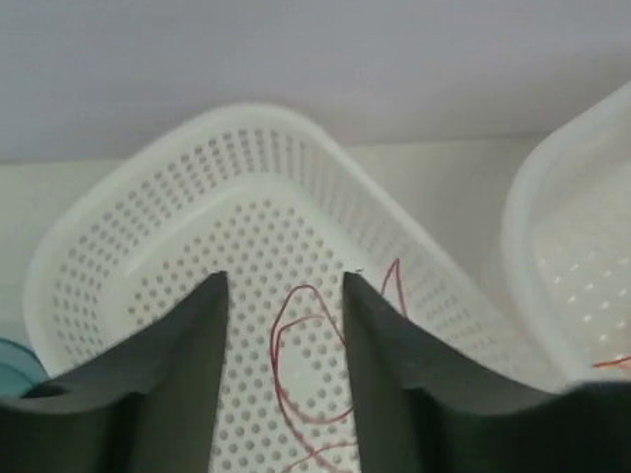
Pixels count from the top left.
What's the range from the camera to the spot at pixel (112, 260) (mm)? 419 millimetres.
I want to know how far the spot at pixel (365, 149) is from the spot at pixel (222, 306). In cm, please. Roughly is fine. 36 centimetres.
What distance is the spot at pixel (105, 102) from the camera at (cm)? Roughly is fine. 39 centimetres.
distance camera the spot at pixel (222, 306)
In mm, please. 133 millimetres.
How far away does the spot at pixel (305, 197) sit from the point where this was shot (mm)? 449 millimetres.
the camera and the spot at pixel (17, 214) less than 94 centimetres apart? Yep.
